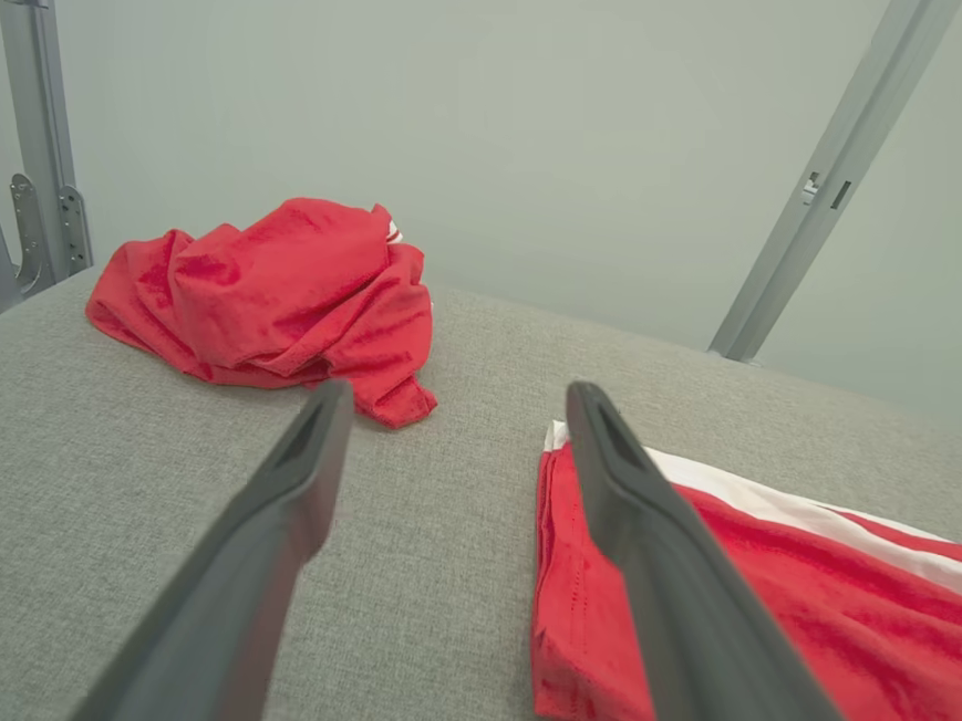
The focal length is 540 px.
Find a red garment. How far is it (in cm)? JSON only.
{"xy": [277, 305], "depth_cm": 26.6}
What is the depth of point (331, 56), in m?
0.643
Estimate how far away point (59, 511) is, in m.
0.215
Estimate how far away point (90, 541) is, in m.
0.207
